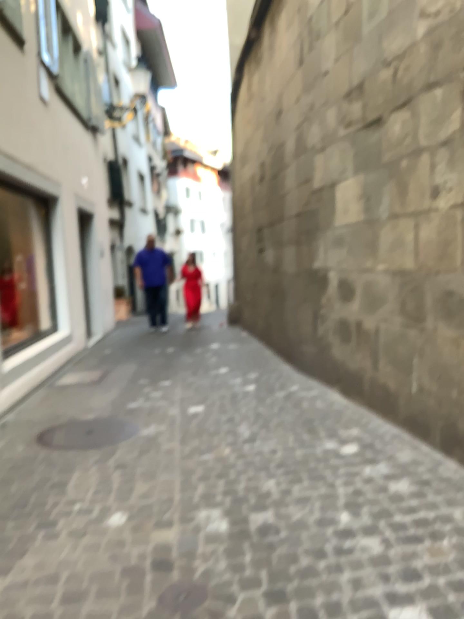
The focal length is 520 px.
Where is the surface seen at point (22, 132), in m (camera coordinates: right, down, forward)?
(-1.93, -1.57, 4.82)

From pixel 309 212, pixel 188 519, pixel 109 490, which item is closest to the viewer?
pixel 188 519

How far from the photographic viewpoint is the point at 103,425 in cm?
392

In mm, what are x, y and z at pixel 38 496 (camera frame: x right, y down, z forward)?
(-1025, 1028, 2785)

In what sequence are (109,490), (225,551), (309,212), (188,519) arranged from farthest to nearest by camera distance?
(309,212) > (109,490) > (188,519) > (225,551)

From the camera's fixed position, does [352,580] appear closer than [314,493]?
Yes

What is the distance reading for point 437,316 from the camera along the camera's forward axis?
2953 mm

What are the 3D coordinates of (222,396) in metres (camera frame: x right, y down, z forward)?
(-0.08, 0.82, 4.57)

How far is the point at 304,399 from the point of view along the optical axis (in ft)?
13.8

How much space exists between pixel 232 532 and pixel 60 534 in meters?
0.79

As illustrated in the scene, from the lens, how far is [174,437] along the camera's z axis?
360 cm

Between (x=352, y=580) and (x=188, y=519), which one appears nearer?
(x=352, y=580)

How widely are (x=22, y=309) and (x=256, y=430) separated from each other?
2.38 meters

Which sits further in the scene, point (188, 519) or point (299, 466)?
point (299, 466)

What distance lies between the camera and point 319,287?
4.62 metres

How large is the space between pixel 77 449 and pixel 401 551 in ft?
7.13

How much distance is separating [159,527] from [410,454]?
1.45 meters

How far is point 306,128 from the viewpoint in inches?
191

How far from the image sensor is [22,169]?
4.66m

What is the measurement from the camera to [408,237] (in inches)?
126

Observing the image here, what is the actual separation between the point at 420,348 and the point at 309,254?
6.15 ft

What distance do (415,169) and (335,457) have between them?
1.75 meters

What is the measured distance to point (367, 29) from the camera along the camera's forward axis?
3.61 metres
